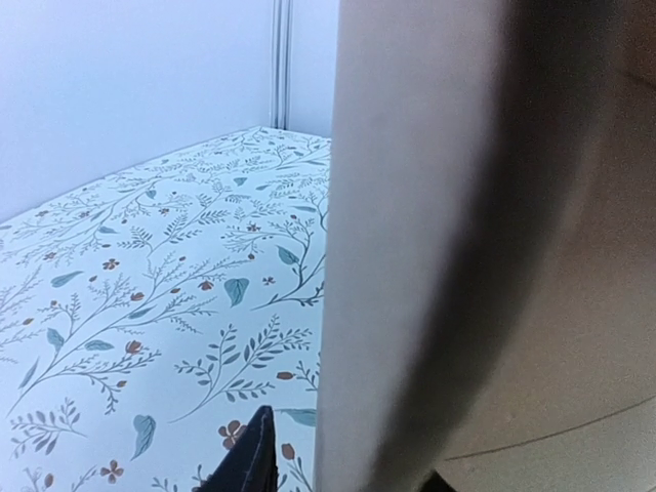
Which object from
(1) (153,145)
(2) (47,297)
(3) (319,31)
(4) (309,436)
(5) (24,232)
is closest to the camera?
(4) (309,436)

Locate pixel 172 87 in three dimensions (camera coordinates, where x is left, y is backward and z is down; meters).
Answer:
(0.257, -0.513, -0.259)

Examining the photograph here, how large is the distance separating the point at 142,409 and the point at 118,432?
0.066 feet

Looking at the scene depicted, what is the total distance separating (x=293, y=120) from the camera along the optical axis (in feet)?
2.535

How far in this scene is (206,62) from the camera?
0.553 meters

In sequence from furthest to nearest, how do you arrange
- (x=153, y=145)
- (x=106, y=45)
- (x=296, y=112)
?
(x=296, y=112), (x=153, y=145), (x=106, y=45)

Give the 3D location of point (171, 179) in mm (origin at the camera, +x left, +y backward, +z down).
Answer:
(211, -446, -84)

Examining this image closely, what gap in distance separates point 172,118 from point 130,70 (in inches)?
4.72

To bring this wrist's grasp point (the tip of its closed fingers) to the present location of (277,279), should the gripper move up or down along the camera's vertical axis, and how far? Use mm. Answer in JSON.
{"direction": "up", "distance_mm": 22}

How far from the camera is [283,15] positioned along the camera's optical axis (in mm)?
651

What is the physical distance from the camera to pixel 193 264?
0.283 m

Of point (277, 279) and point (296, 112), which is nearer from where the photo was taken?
point (277, 279)

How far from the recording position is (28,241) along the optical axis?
291mm

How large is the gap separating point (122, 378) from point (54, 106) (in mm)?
397

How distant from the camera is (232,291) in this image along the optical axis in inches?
10.08

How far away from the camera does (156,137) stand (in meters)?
0.522

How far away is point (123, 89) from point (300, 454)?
1.732ft

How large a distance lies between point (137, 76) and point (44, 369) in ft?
1.490

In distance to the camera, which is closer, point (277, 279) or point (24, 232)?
point (277, 279)

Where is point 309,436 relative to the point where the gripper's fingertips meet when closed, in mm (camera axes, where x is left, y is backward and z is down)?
(8, -68, 48)

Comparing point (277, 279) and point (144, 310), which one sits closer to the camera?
point (144, 310)

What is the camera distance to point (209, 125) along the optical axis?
2.024 ft

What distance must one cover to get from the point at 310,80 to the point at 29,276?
25.52 inches

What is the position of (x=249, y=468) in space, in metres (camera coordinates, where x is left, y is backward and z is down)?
(0.016, -0.062, 0.048)

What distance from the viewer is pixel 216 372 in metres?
0.191

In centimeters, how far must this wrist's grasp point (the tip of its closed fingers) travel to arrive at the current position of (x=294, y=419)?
8.9
